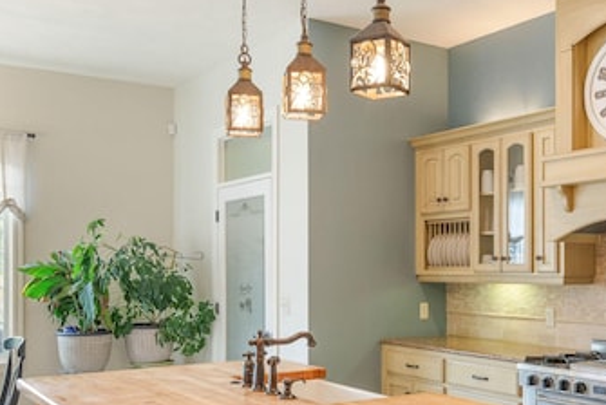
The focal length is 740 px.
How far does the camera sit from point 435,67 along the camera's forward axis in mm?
5429

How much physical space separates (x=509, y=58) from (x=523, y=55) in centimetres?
12

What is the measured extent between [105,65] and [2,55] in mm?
764

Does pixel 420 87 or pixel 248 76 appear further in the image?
pixel 420 87

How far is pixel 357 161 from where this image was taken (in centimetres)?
499

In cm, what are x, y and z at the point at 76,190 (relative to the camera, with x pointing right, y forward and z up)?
(-188, 619, 9)

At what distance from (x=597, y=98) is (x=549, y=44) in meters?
0.95

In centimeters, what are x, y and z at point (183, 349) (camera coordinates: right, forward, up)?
(-92, 565, -115)

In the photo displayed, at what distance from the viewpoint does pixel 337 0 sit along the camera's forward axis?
450cm

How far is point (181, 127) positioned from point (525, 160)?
10.7 ft

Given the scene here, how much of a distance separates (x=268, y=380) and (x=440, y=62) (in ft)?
11.2

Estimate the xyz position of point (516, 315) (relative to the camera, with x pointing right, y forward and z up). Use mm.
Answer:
(1413, 4809, -750)

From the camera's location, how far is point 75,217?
6169 millimetres

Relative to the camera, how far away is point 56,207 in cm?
610

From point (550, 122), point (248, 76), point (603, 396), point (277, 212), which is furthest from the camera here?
point (277, 212)

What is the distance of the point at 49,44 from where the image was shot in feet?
17.9

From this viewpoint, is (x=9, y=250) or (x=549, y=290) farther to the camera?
(x=9, y=250)

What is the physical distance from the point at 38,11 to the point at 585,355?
391 cm

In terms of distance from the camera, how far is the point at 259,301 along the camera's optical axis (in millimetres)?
5298

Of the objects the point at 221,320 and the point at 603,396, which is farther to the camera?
the point at 221,320

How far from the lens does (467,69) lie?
17.5ft

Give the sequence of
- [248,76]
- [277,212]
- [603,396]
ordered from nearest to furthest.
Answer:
[248,76]
[603,396]
[277,212]

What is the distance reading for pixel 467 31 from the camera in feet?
16.7
